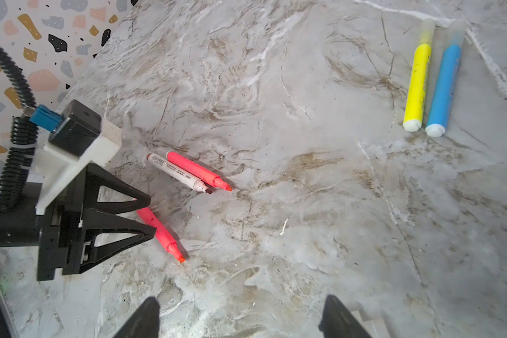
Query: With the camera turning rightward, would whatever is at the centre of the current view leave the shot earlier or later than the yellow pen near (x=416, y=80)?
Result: Earlier
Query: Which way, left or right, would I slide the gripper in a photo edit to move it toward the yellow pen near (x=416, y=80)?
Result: Right
